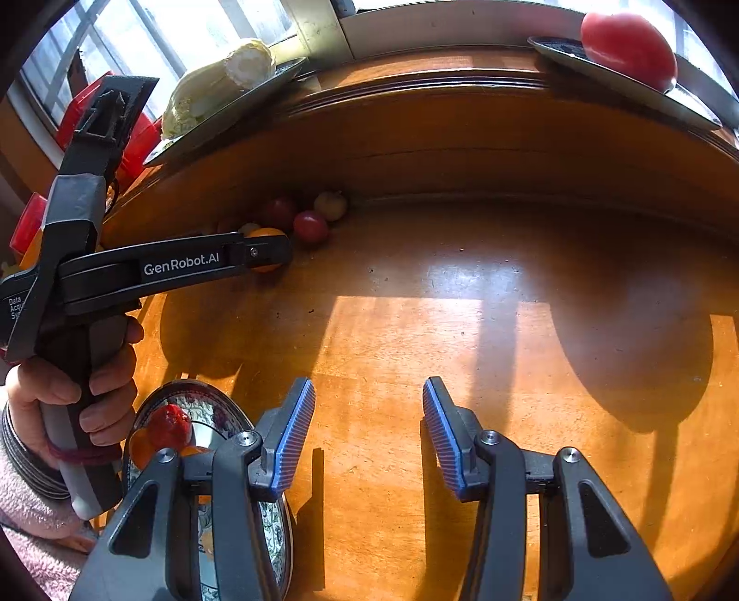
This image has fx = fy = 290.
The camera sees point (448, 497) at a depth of 0.108m.
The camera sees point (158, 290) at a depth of 0.081m.
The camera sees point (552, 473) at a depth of 0.063m.
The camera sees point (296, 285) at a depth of 0.195m.
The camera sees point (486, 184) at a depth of 0.175m.
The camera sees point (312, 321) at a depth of 0.177m.
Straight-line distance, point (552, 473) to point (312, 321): 0.152m.
